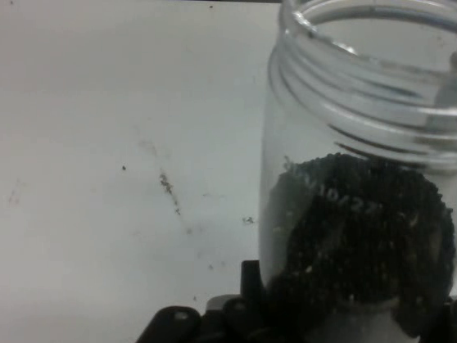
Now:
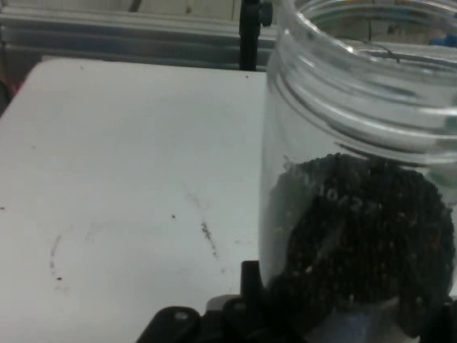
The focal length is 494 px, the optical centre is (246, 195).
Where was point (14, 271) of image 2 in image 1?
out of view
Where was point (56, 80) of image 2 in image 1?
out of view
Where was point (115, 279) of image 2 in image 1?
[48, 249]
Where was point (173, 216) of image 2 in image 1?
[123, 168]
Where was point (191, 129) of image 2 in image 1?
[143, 66]
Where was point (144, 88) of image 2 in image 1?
[85, 21]
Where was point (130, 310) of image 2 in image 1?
[68, 288]
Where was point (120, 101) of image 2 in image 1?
[55, 37]
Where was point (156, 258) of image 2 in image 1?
[103, 220]
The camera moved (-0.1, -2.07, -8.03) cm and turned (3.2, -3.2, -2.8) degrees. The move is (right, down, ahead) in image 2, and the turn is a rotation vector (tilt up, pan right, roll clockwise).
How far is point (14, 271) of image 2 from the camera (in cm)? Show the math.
Match in image 1: out of view, so can't triangulate
Depth by eye ~ 36.1 cm
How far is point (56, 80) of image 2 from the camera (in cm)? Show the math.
Match in image 1: out of view, so can't triangulate
Depth by eye ~ 56.3 cm
